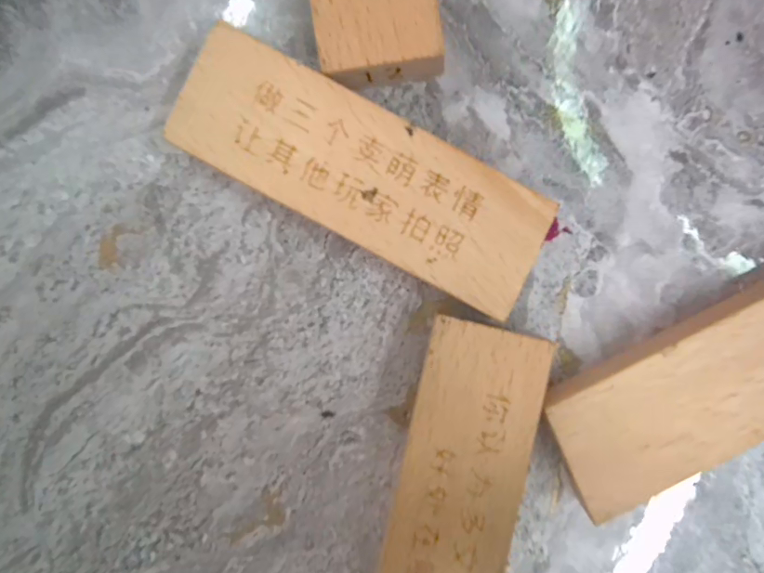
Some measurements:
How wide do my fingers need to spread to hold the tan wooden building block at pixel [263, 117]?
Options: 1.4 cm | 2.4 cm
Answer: 2.4 cm
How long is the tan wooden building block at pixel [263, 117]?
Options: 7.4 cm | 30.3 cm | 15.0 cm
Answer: 7.4 cm
